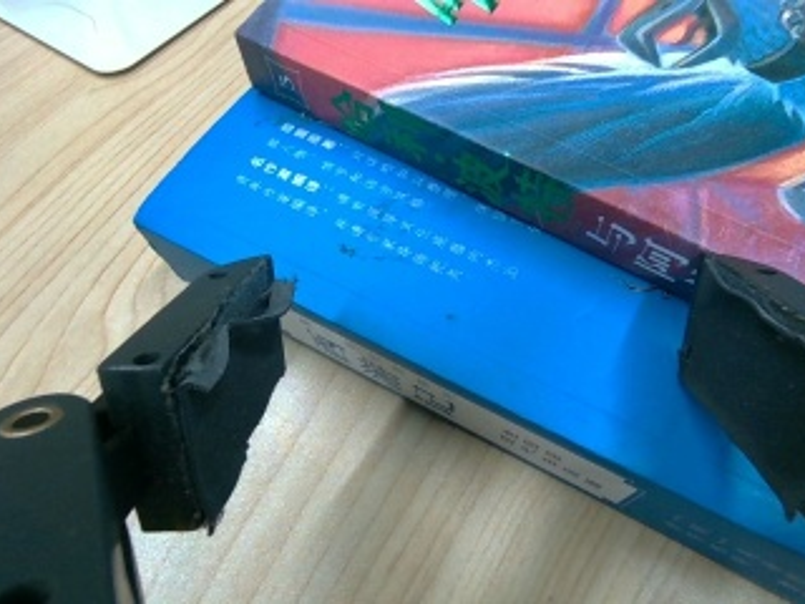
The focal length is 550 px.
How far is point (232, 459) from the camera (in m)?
0.077
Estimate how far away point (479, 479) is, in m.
0.121
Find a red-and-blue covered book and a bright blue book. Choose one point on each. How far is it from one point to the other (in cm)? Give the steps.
Red-and-blue covered book: pixel (612, 114), depth: about 10.8 cm
Bright blue book: pixel (509, 333), depth: about 10.5 cm
Gap across the image: about 4.8 cm
Depth gap = 10.8 - 10.5 = 0.3 cm
Total distance = sqrt(gap across the image^2 + depth gap^2) = sqrt(4.8^2 + 0.3^2) = 4.8 cm
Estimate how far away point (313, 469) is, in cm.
12.3
